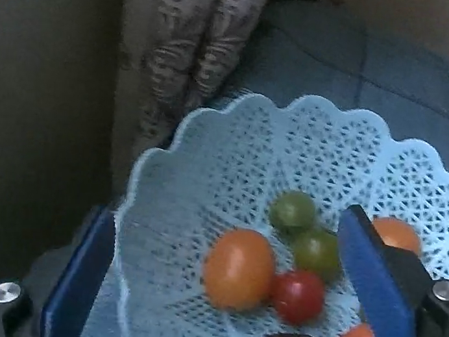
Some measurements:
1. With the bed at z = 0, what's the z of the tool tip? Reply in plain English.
The drop is 85 millimetres.
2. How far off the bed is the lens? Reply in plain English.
It's 194 millimetres up.
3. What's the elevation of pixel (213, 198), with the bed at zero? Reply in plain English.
Its height is 16 millimetres.
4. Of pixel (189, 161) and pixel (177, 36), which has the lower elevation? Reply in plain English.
It's pixel (189, 161).
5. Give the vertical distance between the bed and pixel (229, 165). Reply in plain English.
Its height is 24 millimetres.
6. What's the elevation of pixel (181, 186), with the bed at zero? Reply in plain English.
It's 30 millimetres up.
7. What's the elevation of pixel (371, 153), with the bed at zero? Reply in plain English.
Its height is 34 millimetres.
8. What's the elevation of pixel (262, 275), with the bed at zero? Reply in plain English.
Its height is 27 millimetres.
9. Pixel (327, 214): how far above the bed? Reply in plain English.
It's 0 millimetres up.
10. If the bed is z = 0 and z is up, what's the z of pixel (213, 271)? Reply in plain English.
It's 25 millimetres up.
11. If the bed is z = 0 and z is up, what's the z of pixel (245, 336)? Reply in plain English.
It's 0 millimetres up.
